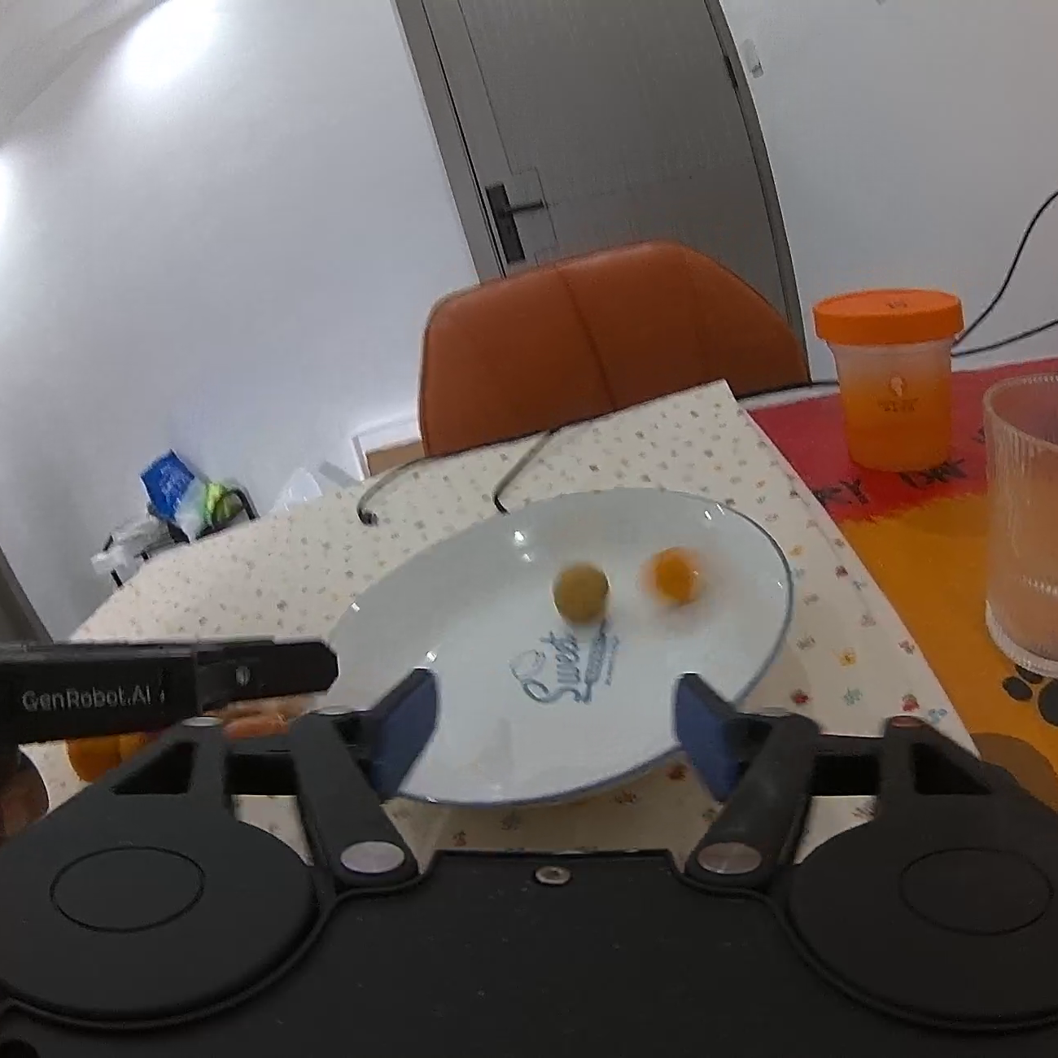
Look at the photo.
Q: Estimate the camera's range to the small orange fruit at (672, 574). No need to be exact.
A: About 27 cm.
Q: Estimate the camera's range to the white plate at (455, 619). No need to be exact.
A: About 31 cm.
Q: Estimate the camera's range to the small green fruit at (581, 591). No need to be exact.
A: About 28 cm.
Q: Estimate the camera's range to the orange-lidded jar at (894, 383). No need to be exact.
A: About 32 cm.
